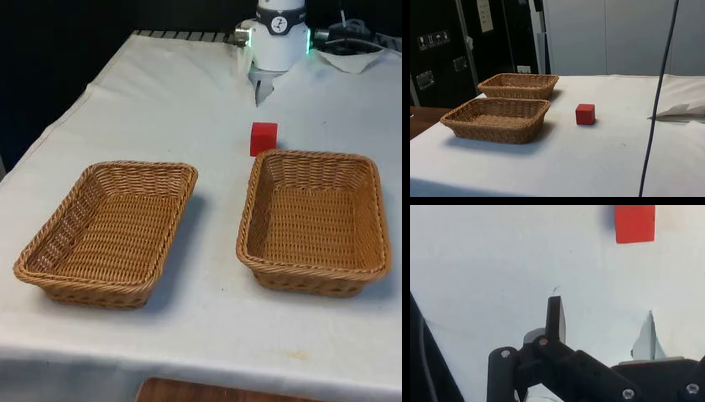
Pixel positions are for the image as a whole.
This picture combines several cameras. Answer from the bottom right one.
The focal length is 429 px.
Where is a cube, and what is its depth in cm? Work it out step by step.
Pixel: (634, 215)
Endpoints: (614, 216), (654, 213)
Span in the image = √((654 − 614)² + (216 − 213)²) = 40 px
Actual span ≈ 4.8 cm
Depth = focal length × actual span / span in the image = 429 × 4.8 / 40 = 51.5 cm
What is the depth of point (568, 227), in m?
0.59
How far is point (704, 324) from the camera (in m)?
0.72
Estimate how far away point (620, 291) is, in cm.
67.3
